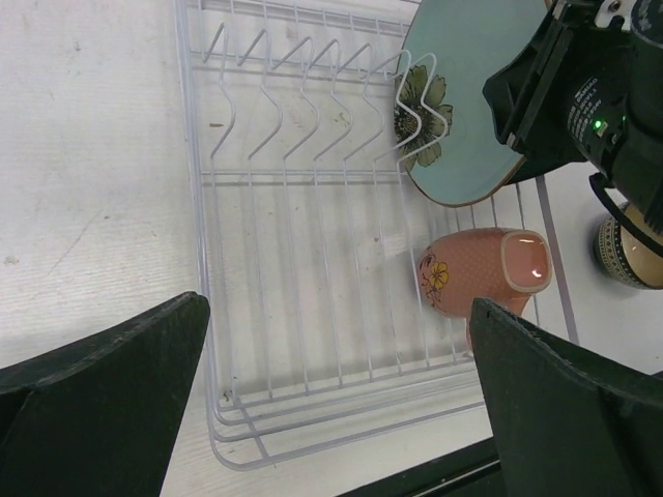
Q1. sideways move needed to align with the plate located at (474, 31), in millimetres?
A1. Right 106mm

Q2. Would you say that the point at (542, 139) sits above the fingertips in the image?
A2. Yes

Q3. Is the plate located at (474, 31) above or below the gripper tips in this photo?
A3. Above

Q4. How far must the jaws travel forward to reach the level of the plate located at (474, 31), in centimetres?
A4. 31cm

